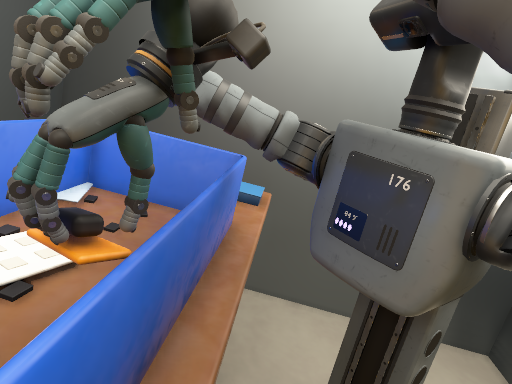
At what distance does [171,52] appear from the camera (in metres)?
0.278

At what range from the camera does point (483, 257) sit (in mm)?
387

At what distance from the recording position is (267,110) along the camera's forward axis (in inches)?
23.06

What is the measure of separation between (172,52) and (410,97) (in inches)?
12.68

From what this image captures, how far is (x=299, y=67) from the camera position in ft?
5.846

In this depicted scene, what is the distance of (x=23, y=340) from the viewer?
390 mm

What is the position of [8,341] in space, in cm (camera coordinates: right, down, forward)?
(-27.0, 16.3, 38.4)

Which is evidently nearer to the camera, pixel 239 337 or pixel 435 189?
pixel 435 189

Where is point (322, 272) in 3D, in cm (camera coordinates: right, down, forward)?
(38.2, 46.3, 202.3)

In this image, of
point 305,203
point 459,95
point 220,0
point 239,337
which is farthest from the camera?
point 305,203

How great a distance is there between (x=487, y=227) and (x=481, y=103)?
24.2 centimetres

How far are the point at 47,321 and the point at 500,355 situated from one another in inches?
90.94

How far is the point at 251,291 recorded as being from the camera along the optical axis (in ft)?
6.857

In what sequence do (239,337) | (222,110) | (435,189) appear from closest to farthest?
(435,189) < (222,110) < (239,337)

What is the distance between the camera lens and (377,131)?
460 mm

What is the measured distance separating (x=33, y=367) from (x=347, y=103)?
1.809m

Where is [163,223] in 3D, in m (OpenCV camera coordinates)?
(-0.207, 0.071, 0.788)

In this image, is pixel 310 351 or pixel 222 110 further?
pixel 310 351

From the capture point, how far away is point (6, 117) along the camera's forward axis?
162.2 centimetres

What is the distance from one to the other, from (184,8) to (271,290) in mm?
1963

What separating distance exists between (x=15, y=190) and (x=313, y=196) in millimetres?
1724

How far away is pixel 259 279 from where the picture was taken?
207.9cm
